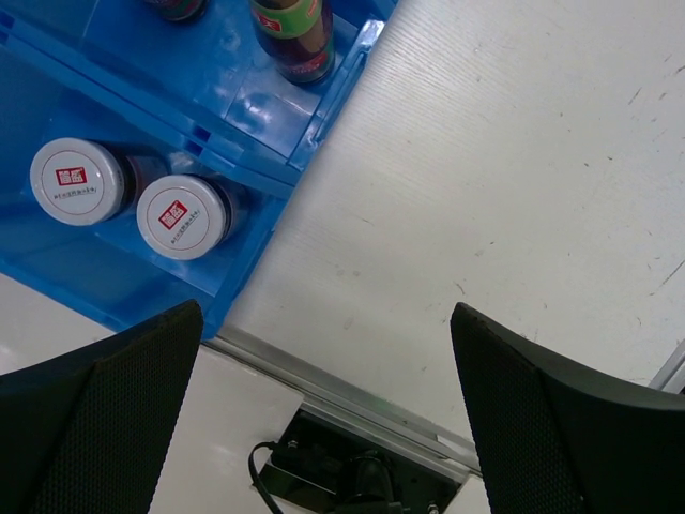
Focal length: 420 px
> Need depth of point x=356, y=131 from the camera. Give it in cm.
About 37.5 centimetres.
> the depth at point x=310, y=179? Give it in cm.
About 38.6 centimetres.
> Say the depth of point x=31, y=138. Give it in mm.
About 361 millimetres.
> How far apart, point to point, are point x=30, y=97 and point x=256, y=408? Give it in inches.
About 13.5 inches.
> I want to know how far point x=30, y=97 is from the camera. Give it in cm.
About 33.6 centimetres.
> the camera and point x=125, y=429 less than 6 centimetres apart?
No.
